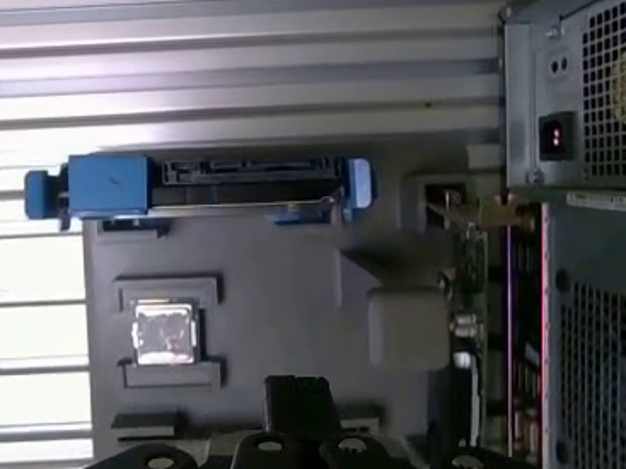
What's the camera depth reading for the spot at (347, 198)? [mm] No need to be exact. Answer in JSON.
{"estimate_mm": 226}
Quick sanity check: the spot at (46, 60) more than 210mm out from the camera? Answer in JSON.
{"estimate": true}
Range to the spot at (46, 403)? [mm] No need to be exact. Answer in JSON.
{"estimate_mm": 376}
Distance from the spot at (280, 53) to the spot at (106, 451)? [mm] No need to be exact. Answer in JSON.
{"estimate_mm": 244}
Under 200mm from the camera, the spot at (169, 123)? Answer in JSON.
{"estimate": false}
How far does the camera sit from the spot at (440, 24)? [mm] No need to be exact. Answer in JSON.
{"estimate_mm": 383}
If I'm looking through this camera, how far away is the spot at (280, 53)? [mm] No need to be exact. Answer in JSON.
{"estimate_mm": 375}
